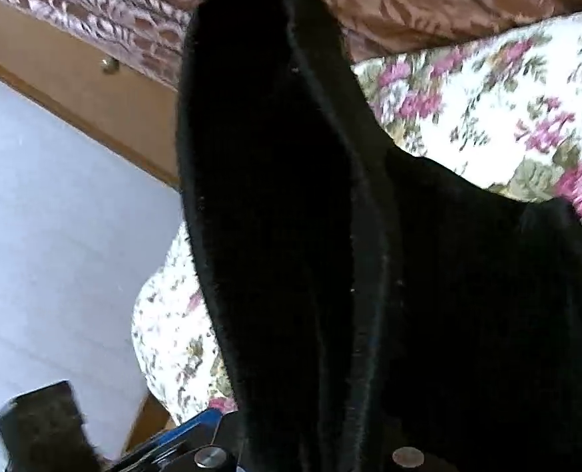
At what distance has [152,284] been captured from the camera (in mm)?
941

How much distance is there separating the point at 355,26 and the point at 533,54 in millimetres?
288

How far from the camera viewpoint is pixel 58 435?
0.24m

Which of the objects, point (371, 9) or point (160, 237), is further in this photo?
point (160, 237)

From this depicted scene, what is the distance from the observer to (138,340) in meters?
0.86

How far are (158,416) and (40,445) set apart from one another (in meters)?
1.78

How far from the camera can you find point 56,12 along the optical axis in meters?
0.65

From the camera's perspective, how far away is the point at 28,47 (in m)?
1.23

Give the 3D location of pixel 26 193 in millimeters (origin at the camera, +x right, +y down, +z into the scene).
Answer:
(-1166, -210, 1528)

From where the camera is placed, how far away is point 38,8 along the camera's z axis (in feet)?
2.10

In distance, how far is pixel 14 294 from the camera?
4.845 ft

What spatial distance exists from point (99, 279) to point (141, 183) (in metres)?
0.48

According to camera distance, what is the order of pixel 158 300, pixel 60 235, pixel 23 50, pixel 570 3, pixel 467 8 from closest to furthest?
pixel 570 3 → pixel 467 8 → pixel 158 300 → pixel 23 50 → pixel 60 235

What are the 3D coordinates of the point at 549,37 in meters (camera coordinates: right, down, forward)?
(0.267, -0.217, 0.331)

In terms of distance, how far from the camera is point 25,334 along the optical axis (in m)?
1.48

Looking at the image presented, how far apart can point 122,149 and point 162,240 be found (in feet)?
1.52

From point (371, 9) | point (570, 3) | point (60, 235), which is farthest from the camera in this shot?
point (60, 235)

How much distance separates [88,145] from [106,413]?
1237 millimetres

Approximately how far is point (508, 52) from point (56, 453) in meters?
0.56

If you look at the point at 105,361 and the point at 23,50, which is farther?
the point at 105,361

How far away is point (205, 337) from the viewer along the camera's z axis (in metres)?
0.56

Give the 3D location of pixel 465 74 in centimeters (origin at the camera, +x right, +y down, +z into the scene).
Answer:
(19.9, -19.0, 41.7)

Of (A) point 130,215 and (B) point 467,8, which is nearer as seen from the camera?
(B) point 467,8
